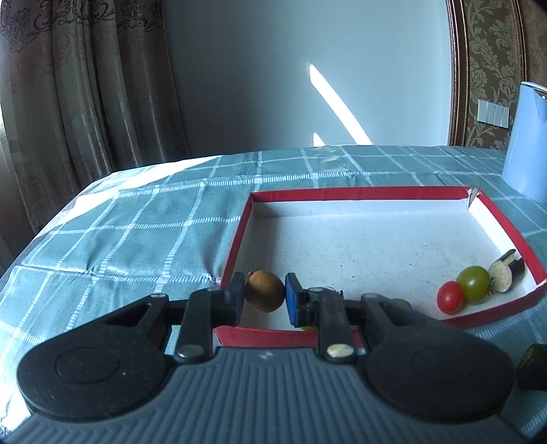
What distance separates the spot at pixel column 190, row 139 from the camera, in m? 1.199 m
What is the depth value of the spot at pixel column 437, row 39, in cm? 64.8 cm
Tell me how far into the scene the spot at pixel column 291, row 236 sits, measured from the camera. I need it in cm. 27.9 cm
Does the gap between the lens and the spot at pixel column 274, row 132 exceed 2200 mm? no
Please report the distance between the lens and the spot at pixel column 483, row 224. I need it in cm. 24.6 cm
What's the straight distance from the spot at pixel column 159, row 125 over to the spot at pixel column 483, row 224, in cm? 118.5 cm
